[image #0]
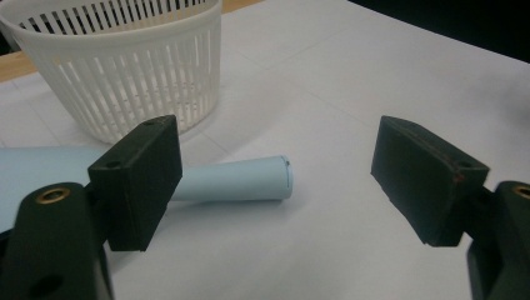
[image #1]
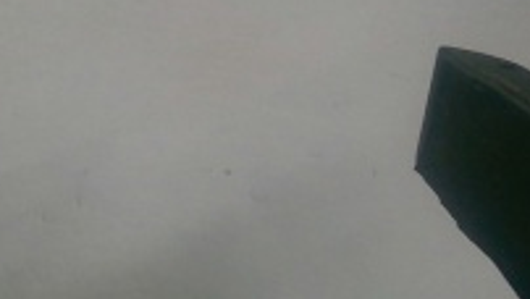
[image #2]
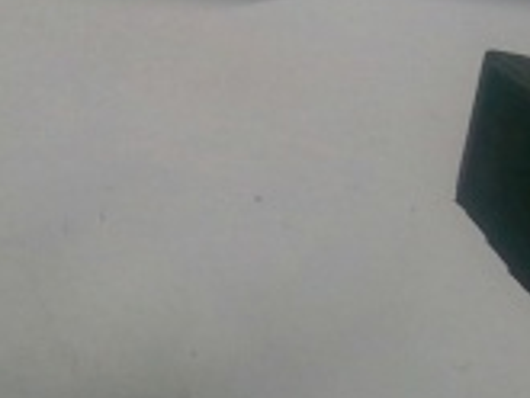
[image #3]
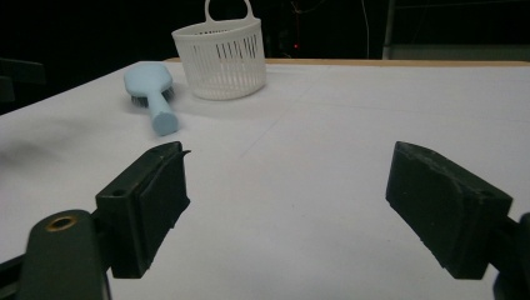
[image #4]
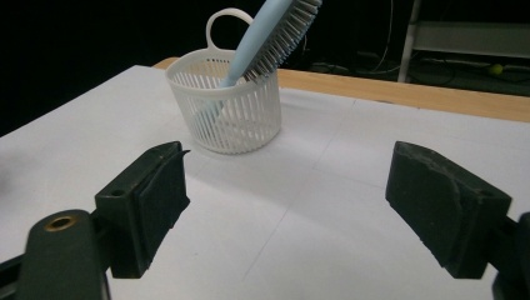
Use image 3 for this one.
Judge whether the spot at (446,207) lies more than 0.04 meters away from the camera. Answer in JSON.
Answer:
{"result": true}
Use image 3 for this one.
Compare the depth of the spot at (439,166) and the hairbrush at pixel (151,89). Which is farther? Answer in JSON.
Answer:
{"result": "hairbrush at pixel (151,89)"}
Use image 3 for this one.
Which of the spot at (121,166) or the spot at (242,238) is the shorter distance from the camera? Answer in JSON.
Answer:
{"result": "spot at (242,238)"}
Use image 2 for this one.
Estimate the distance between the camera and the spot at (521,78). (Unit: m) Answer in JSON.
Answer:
{"result_m": 0.094}
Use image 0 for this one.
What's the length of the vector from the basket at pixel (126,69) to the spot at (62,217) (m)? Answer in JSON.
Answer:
{"result_m": 0.137}
